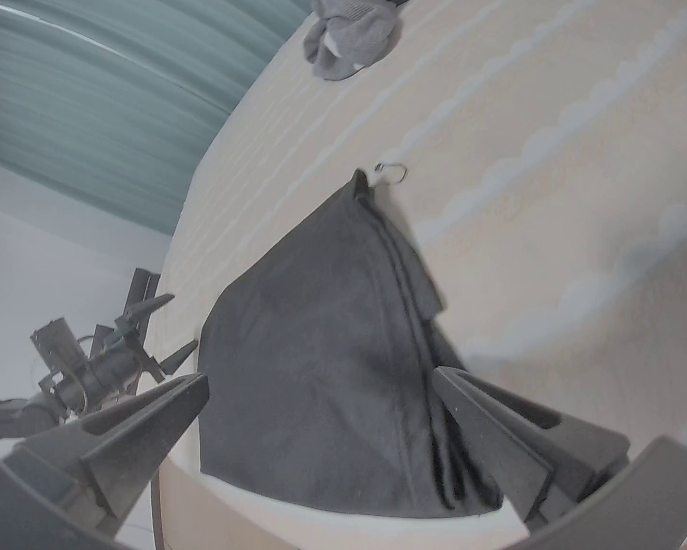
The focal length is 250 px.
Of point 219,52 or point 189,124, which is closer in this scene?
point 219,52

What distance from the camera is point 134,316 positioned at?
27.2cm

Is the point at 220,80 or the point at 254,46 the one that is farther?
the point at 220,80

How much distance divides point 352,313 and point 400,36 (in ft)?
1.034

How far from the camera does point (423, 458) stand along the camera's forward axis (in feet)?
0.317

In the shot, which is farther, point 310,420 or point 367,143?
point 367,143

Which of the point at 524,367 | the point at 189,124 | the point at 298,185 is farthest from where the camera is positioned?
the point at 189,124

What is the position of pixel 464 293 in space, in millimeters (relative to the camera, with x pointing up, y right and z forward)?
(-10, 61, 121)

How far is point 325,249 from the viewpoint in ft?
0.607

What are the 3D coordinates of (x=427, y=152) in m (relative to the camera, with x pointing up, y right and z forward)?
(0.083, 0.060, 0.157)

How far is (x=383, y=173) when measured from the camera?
7.16 inches

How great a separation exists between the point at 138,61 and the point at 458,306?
1881mm

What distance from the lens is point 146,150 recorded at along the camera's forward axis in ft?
4.425

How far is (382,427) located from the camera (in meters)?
0.117

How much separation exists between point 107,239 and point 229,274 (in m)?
2.477

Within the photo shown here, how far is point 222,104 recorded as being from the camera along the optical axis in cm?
123.4

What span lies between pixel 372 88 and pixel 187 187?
210.7 cm

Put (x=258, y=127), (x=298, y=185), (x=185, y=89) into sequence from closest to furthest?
(x=298, y=185)
(x=258, y=127)
(x=185, y=89)

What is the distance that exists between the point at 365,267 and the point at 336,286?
0.026 meters

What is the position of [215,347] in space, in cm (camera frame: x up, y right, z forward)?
(-9.3, -15.8, 28.2)

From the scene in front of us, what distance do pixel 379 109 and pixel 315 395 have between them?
245mm

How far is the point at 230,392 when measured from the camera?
22.9 cm

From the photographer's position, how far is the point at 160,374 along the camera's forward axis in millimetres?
289
